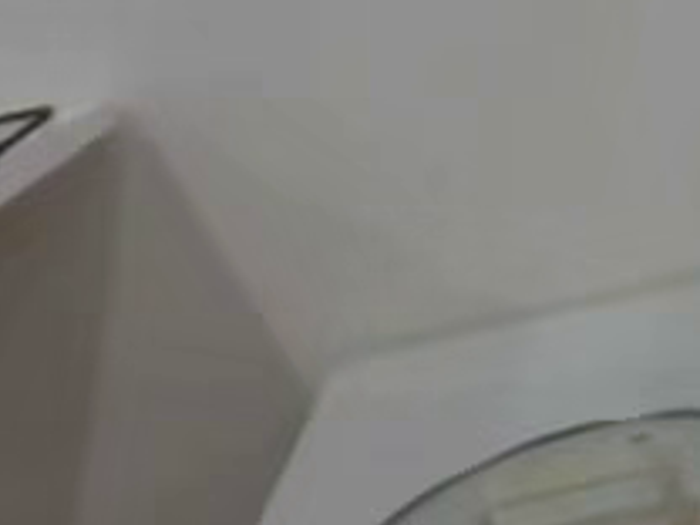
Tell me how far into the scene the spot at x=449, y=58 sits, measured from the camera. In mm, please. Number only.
690
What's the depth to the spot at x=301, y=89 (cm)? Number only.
72.0
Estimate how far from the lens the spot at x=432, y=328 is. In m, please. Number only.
0.759
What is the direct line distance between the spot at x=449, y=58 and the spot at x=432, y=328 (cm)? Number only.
18.0
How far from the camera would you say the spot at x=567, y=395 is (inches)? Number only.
24.3
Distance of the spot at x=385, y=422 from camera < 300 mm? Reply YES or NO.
NO
